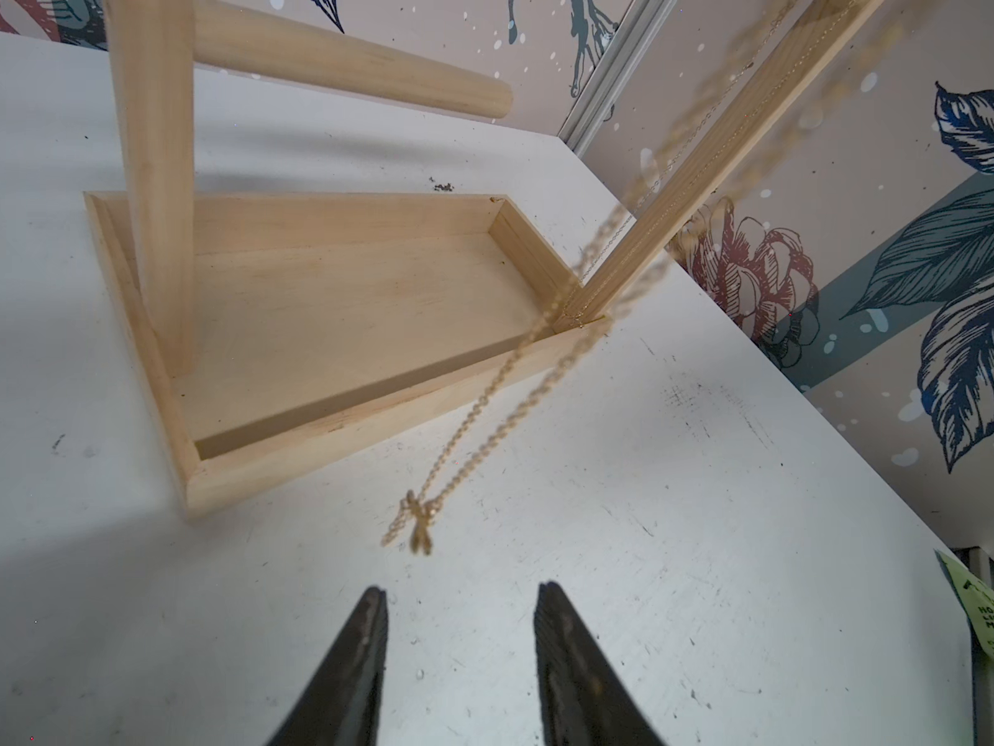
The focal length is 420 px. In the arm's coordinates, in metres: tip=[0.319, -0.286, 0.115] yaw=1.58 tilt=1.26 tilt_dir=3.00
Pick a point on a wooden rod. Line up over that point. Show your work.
Wooden rod: pixel (246, 40)
Going straight down, the gripper lands at: (350, 680)
Offset right in the image ≈ -0.085 m
Offset up in the image ≈ 0.113 m
Image right, in the arm's axes = (cos(yaw), sin(yaw)) = (cos(1.58), sin(1.58)) = (-0.009, 1.000)
Image up, in the arm's axes = (-sin(yaw), cos(yaw)) = (-1.000, -0.009)
Move = offset right * image right + offset up * image up = -0.085 * (-0.009, 1.000) + 0.113 * (-1.000, -0.009) = (-0.112, -0.086) m
Target = tip + move = (0.319, -0.286) + (-0.112, -0.086) = (0.207, -0.372) m
Length of the move = sqrt((-0.112)^2 + (-0.086)^2) = 0.141 m
Lined up to begin with (within 0.02 m)? 0.141 >= 0.02, so no
